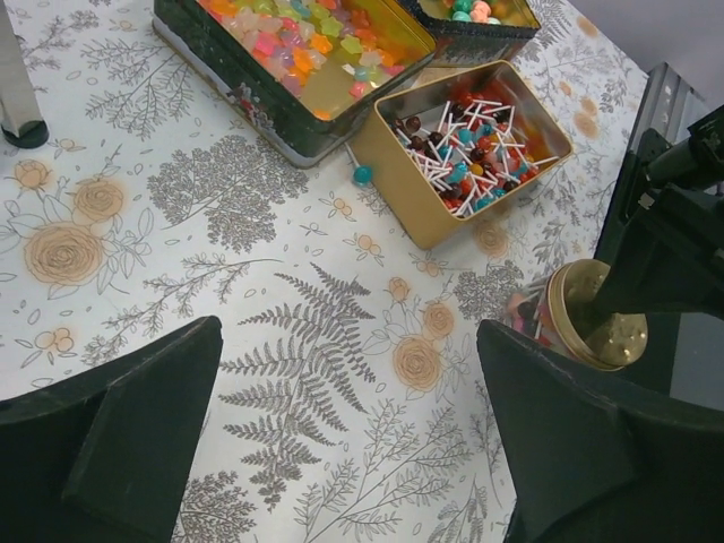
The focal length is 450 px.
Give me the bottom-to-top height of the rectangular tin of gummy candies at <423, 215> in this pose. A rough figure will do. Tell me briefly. It stands 4 centimeters high.
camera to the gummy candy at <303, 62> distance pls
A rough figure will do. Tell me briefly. Its depth is about 37 centimeters.
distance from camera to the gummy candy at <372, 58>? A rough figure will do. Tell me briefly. 41 centimeters from the camera.
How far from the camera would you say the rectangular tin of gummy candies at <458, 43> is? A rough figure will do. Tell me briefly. I'd say 44 centimeters.
